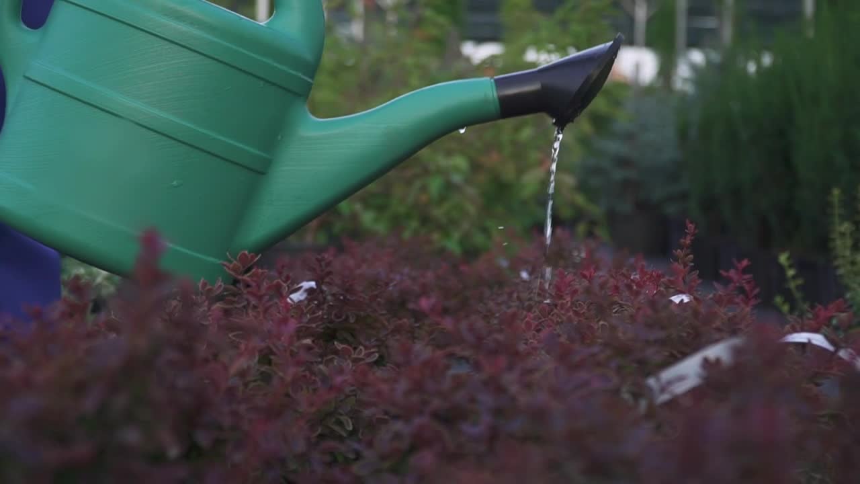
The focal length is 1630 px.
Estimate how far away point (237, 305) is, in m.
1.38
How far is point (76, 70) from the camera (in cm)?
136.7
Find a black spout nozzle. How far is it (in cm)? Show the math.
Pixel: (558, 85)
Opposite edges: (500, 107), (620, 48)
Apparent span = √((620 − 500)² + (107 − 48)²) = 134 px
Physical span ≈ 11.7 cm
Depth = focal length × physical span / apparent span = 1630 × 11.7 / 134 = 142.3 cm
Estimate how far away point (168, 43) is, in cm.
136.1
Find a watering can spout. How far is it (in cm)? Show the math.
Pixel: (404, 134)
Opposite edges: (246, 214), (621, 42)
Apparent span = √((621 − 246)² + (214 − 42)²) = 413 px
Physical span ≈ 36.4 cm
Depth = focal length × physical span / apparent span = 1630 × 36.4 / 413 = 143.7 cm
